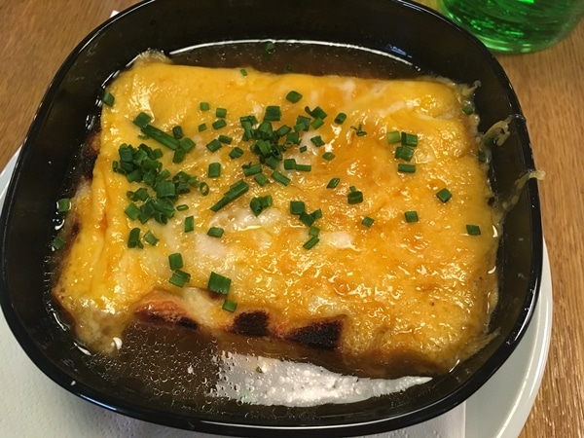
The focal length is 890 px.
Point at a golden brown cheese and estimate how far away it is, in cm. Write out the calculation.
Pixel: (268, 251)
Opposite edges: (73, 204), (493, 236)
Apparent size = √((493 − 73)² + (236 − 204)²) = 421 px
True size ≈ 12.3 cm
Distance from the camera = focal length × true size ÷ apparent size = 890 × 12.3 ÷ 421 = 26.0 cm
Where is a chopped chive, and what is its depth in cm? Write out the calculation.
Pixel: (231, 195)
Opposite edges: (211, 210), (246, 183)
Apparent size = √((246 − 211)² + (210 − 183)²) = 44 px
True size ≈ 1.3 cm
Distance from the camera = focal length × true size ÷ apparent size = 890 × 1.3 ÷ 44 = 26.3 cm
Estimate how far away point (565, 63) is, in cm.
34.3
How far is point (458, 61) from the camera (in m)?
0.297
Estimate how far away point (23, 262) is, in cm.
25.9
